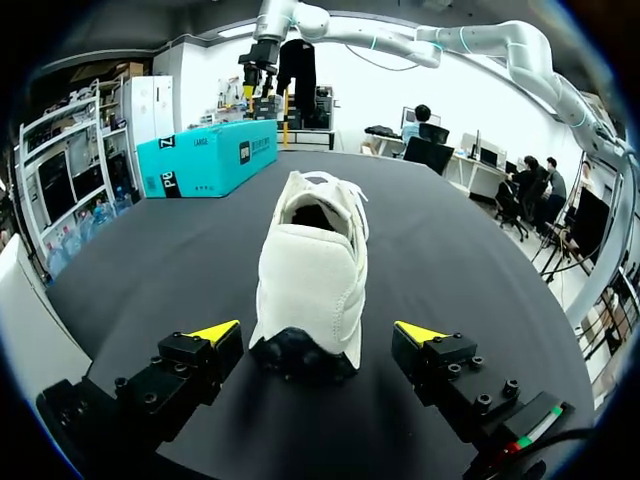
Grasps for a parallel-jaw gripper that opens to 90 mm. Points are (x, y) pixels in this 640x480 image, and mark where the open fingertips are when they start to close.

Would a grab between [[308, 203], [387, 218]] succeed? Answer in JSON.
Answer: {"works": false, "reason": "slips"}

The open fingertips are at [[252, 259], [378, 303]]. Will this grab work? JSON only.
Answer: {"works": true}

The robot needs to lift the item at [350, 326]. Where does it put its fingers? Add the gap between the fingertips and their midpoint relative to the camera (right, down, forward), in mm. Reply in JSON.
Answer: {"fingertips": [[262, 224], [370, 227]], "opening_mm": 86, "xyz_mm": [-1, -15, 164]}

